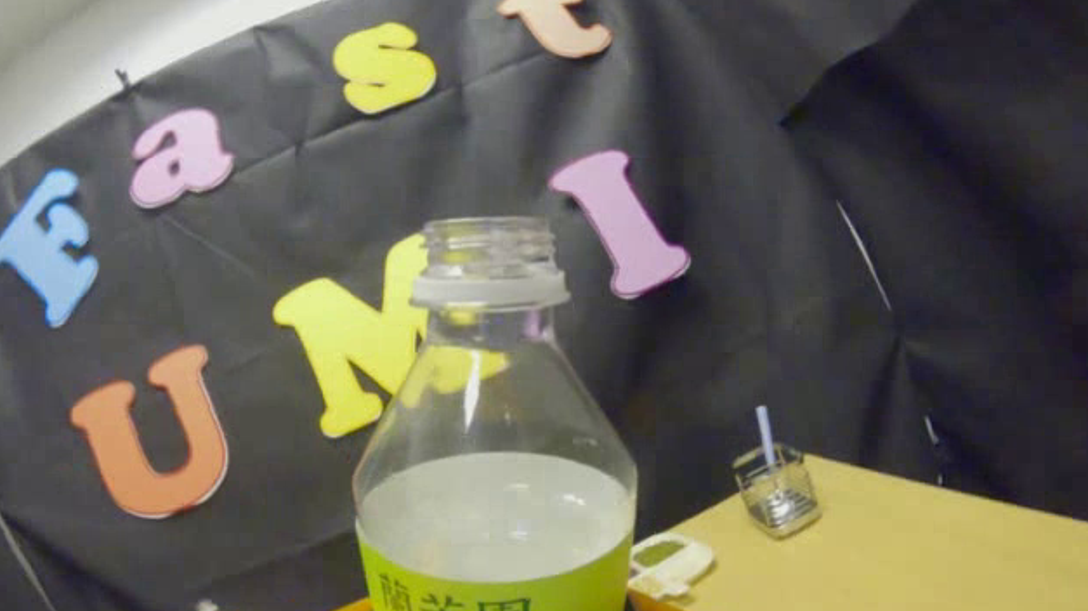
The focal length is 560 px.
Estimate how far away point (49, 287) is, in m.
0.82
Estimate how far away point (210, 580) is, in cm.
81.2
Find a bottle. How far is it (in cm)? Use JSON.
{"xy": [493, 490], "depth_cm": 9.8}
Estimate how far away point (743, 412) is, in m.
0.91
